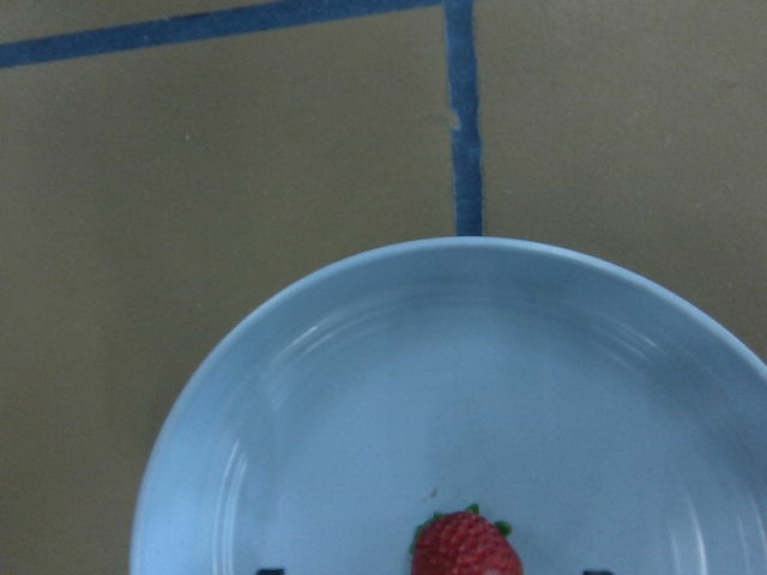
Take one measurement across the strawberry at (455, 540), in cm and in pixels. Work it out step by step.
True size ≈ 2.8 cm
Endpoints: (414, 540), (506, 540)
Size in pixels = 506 − 414 = 92 px
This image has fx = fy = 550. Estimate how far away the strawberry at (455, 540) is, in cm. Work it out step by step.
Depth = focal length × true size / size in pixels = 550 × 2.8 / 92 = 16.7 cm
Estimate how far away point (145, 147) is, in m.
0.200
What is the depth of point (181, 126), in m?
0.198
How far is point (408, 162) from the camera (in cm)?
18.3
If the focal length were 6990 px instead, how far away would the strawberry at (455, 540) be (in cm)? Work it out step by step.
Depth = focal length × true size / size in pixels = 6990 × 2.8 / 92 = 212.7 cm
